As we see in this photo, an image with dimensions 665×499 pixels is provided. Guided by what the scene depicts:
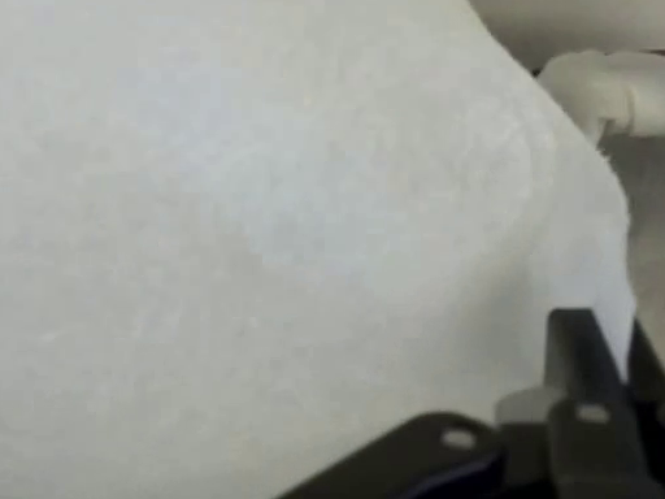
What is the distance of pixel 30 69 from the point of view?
0.227 m

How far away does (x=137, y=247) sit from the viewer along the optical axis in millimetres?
228

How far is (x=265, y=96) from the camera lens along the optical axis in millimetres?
230

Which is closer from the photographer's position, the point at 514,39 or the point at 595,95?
the point at 595,95

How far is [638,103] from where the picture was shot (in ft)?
0.808

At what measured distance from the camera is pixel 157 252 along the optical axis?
0.748ft

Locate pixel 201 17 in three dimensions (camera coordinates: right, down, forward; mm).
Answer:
(-30, -54, 228)

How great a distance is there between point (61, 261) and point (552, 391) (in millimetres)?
130

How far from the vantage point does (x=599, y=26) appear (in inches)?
12.93

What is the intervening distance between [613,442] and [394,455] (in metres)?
0.028

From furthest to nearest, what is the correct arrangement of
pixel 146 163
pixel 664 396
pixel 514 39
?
pixel 514 39 > pixel 146 163 > pixel 664 396

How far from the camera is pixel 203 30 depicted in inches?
8.98

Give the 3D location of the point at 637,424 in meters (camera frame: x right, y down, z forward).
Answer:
(0.042, 0.024, 0.127)

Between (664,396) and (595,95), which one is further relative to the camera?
(595,95)

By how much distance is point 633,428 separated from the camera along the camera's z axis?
121 mm

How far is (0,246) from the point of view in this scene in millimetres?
226

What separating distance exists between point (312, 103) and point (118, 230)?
0.054 m

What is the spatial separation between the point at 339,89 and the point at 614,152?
14.7 centimetres

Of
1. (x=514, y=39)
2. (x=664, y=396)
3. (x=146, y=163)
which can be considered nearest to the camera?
(x=664, y=396)

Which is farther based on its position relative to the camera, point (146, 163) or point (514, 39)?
point (514, 39)

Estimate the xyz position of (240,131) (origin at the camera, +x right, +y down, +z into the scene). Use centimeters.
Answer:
(-2.1, -2.8, 22.9)

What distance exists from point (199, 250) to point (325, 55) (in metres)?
0.055
